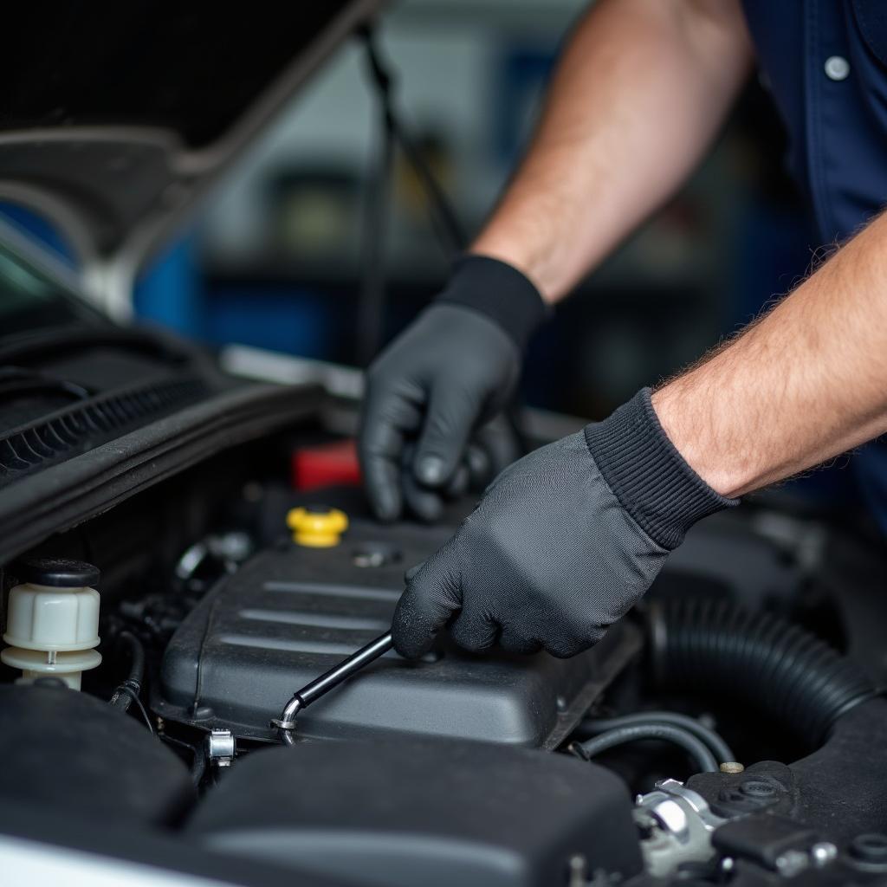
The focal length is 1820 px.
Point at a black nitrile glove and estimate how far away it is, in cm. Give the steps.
Position in the image: (560, 543)
Endpoints: (398, 652), (680, 457)
Size in pixels = sqrt((680 - 398)^2 + (652 - 457)^2) = 343 px
Physical size: about 20.0 cm
Distance = focal length * physical size / size in pixels = 1820 * 20.0 / 343 = 106.1 cm
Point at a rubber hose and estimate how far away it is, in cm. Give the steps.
Position in the image: (754, 664)
Endpoints: (650, 624), (870, 698)
Size in pixels = sqrt((870 - 650)^2 + (698 - 624)^2) = 232 px
Physical size: about 15.6 cm
Distance = focal length * physical size / size in pixels = 1820 * 15.6 / 232 = 122.4 cm
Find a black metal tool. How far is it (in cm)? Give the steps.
Position in the image: (329, 683)
Endpoints: (275, 727), (391, 632)
Size in pixels = sqrt((391 - 275)^2 + (727 - 632)^2) = 150 px
Physical size: about 8.4 cm
Distance = focal length * physical size / size in pixels = 1820 * 8.4 / 150 = 101.9 cm
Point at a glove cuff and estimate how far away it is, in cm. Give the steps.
Position in the image: (650, 472)
Endpoints: (610, 417), (689, 527)
Size in pixels = sqrt((689 - 610)^2 + (527 - 417)^2) = 135 px
Physical size: about 7.9 cm
Distance = focal length * physical size / size in pixels = 1820 * 7.9 / 135 = 106.5 cm
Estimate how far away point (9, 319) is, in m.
1.39
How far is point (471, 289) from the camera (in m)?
1.40
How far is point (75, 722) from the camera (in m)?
0.92
